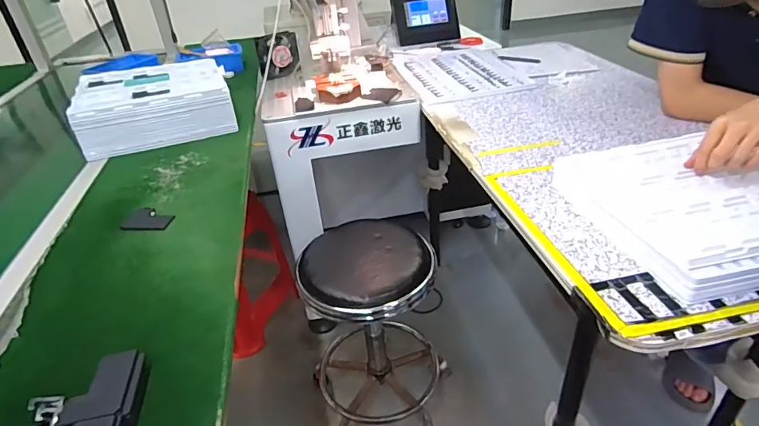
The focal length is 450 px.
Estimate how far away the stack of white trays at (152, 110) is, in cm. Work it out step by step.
Opposite edges: (68, 122), (229, 90)
Actual span ≈ 39.8 cm
Span in pixels = √((229 − 68)² + (122 − 90)²) = 164 px
Distance from the camera = focal length × actual span ÷ span in pixels = 450 × 39.8 ÷ 164 = 109.2 cm
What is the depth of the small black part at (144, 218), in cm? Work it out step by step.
Opposite edges: (125, 219), (174, 219)
Actual span ≈ 8.1 cm
Span in pixels = 174 − 125 = 49 px
Distance from the camera = focal length × actual span ÷ span in pixels = 450 × 8.1 ÷ 49 = 74.4 cm
